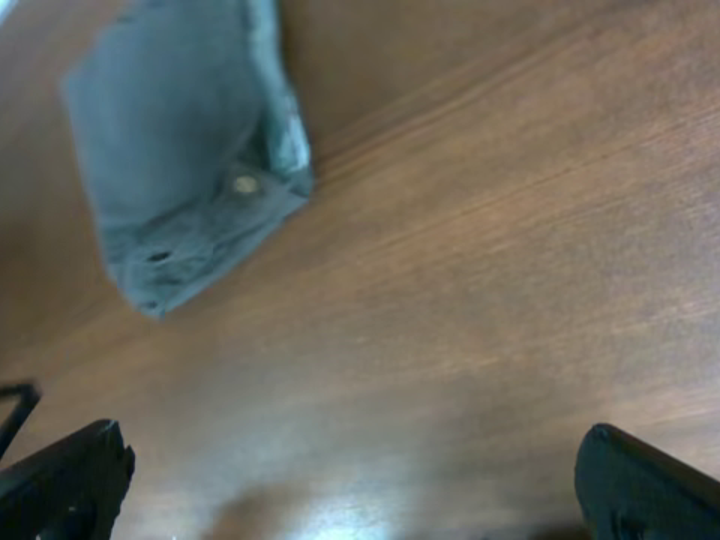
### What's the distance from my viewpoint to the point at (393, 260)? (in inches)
15.2 inches.

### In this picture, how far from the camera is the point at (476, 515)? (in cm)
37.0 centimetres.

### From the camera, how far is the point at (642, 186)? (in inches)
11.8 inches.

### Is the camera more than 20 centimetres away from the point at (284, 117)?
Yes.

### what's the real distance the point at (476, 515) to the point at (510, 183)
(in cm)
24.9 centimetres.

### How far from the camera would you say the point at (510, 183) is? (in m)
0.339 metres.

